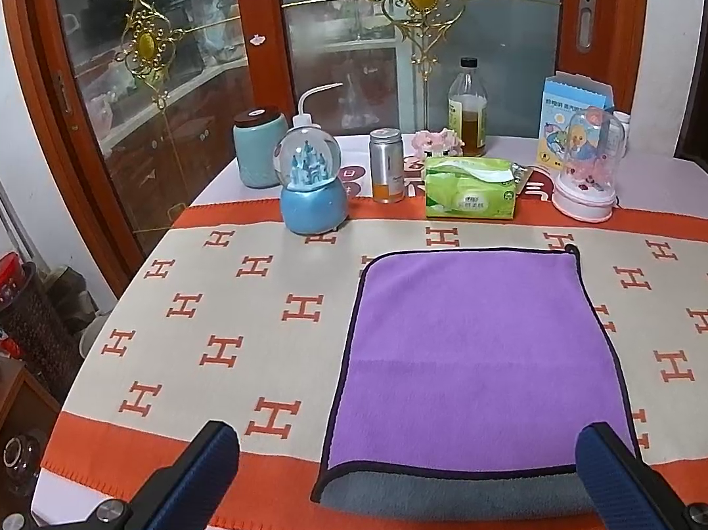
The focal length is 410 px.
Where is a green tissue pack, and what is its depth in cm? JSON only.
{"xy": [472, 187], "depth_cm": 55.7}
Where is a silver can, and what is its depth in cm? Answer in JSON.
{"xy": [385, 143], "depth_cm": 57.4}
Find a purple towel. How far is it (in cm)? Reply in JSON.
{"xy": [479, 359], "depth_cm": 40.9}
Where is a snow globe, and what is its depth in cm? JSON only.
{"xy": [308, 152], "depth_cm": 52.3}
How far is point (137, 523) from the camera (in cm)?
6.3
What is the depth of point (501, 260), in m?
0.514
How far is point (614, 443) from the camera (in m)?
0.094
